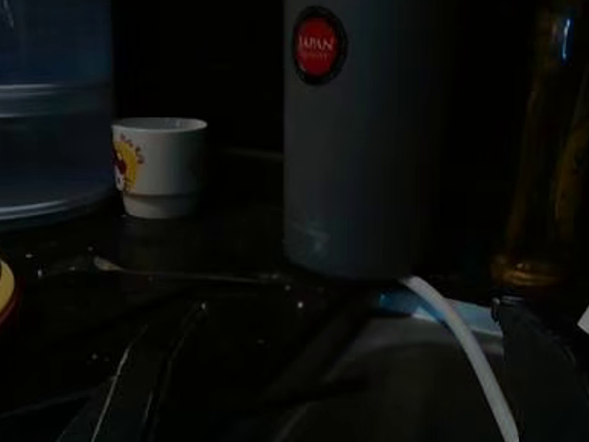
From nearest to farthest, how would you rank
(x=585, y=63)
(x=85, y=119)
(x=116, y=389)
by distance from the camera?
(x=116, y=389), (x=585, y=63), (x=85, y=119)

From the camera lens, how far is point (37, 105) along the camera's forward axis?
0.503m

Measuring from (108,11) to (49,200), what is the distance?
187mm

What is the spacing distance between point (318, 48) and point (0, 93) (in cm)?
26.1

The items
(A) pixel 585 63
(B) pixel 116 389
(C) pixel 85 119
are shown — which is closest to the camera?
(B) pixel 116 389

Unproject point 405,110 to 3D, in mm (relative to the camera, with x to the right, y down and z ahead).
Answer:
(71, -72, 398)

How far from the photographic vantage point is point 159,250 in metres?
0.482

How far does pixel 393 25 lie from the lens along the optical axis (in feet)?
1.242

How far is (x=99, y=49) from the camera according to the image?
0.584m

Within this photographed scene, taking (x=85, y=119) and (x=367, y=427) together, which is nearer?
(x=367, y=427)

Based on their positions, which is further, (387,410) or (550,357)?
(387,410)

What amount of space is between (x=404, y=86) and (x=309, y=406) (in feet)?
0.670

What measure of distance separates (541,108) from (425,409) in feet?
0.706

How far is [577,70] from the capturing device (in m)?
0.392

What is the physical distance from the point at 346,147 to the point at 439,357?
6.17 inches

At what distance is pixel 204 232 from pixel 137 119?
0.460 ft

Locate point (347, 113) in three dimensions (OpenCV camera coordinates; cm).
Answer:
(3.4, -7.1, 40.1)

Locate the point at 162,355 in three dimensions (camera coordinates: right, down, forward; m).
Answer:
(-0.018, 0.018, 0.084)

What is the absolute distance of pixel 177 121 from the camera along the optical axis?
59.6 centimetres

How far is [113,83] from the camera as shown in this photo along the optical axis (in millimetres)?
592

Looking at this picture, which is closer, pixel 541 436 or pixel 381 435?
pixel 541 436

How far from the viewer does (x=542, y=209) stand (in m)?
0.428

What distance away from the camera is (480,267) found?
46.7 centimetres
